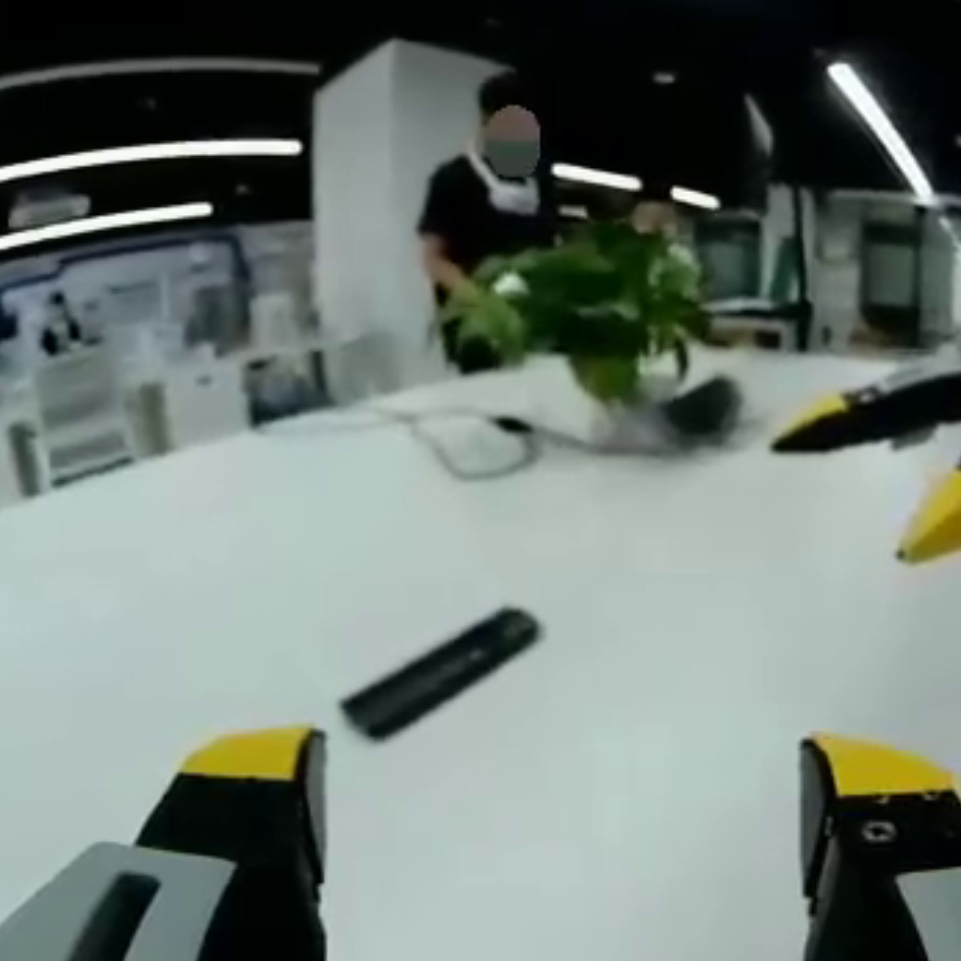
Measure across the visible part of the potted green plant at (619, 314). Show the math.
True span ≈ 29.8 cm
Opposite edges: (501, 261), (687, 346)
Span in pixels = √((687 - 501)² + (346 - 261)²) = 205 px
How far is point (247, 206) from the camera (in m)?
3.466
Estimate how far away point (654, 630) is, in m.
0.399
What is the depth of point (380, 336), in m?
3.227
